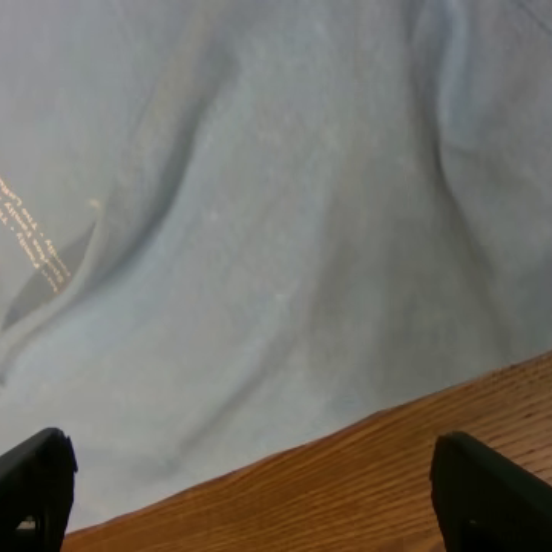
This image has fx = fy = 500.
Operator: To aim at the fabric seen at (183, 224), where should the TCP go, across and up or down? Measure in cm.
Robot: 2.8 to the left, then 0.6 up
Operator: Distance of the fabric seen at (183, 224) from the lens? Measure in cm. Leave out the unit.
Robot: 20.0
